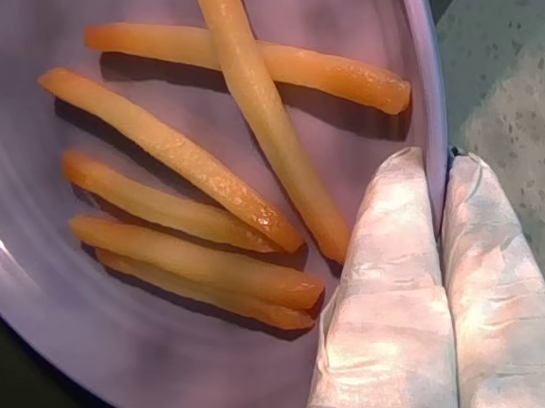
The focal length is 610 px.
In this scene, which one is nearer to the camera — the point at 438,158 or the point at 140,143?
the point at 438,158

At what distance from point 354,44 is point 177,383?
0.119 meters

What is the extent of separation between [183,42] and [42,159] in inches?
3.02

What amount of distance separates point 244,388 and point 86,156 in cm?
8.9

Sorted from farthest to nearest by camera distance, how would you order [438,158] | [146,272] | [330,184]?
[146,272]
[330,184]
[438,158]

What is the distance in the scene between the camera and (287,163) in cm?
15.0

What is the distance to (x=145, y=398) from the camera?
0.199m

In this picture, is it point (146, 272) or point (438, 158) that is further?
point (146, 272)

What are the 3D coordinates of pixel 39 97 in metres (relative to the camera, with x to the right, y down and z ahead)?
(-0.072, -0.034, 0.210)

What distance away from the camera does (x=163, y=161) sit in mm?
179

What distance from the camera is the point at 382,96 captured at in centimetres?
13.1

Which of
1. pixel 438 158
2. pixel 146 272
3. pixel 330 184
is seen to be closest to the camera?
pixel 438 158

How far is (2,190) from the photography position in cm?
22.0

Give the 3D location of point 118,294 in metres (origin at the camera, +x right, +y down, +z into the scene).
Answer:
(-0.050, 0.031, 0.216)

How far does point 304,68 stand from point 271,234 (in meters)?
0.045

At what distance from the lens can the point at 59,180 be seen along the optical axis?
0.711 feet

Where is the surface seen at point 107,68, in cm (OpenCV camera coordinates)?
(-4.8, -4.1, 19.5)

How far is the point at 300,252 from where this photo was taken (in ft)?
0.550

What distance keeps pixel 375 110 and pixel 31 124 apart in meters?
0.125

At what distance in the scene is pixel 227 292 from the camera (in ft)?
0.595

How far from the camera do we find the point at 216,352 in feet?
0.642

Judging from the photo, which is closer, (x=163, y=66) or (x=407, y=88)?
(x=407, y=88)

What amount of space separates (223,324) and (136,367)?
0.032 metres
